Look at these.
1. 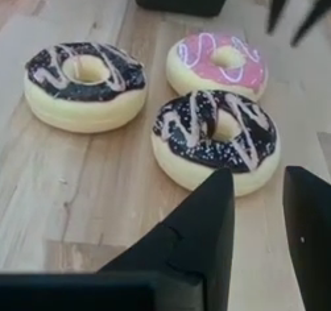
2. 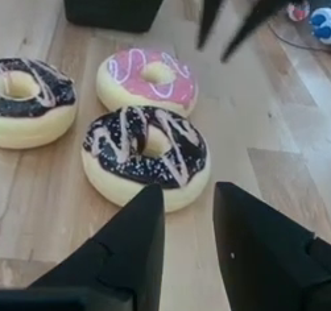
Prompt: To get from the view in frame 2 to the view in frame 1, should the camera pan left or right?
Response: left

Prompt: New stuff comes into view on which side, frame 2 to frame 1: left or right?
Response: left

